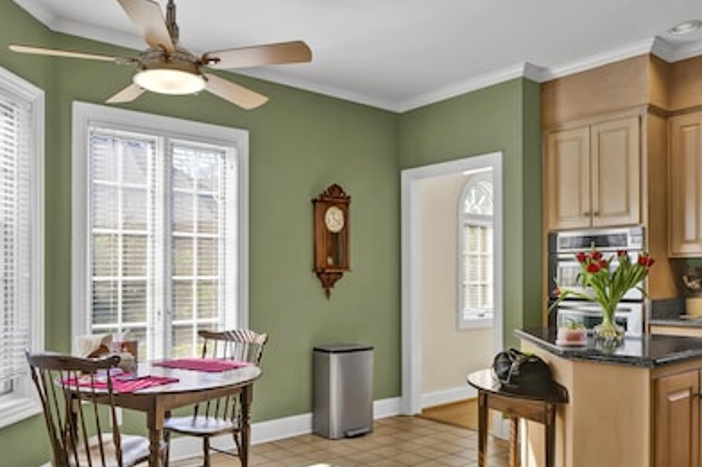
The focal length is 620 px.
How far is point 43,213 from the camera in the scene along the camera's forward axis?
3.70 meters

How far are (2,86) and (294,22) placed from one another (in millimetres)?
1823

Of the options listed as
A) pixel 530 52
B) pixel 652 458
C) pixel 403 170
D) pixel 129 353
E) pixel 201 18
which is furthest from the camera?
pixel 403 170

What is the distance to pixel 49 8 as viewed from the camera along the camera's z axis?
149 inches

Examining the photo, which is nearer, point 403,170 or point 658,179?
point 658,179

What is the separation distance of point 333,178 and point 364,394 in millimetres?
1891

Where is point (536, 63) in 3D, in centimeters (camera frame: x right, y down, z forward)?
(143, -131, 506)

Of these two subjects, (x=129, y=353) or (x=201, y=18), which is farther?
(x=201, y=18)

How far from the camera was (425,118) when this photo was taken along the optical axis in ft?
19.2

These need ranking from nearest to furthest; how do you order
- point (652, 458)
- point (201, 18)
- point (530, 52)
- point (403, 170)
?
point (652, 458)
point (201, 18)
point (530, 52)
point (403, 170)

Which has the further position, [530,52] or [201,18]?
[530,52]

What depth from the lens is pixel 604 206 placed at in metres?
4.82

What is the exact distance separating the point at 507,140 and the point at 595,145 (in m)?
0.65

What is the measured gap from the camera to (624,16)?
13.8 ft

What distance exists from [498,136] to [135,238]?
300cm

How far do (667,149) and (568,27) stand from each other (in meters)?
1.25

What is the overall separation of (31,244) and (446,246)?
4.16 meters

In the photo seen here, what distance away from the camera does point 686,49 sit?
15.6ft

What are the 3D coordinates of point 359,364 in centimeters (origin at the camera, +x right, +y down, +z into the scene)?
(6, 111, 513)

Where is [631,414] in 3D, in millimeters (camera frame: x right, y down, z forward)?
(1093, 713, 2443)

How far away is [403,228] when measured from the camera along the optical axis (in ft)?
19.6

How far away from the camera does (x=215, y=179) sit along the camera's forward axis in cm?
471

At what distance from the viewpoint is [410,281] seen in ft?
19.4
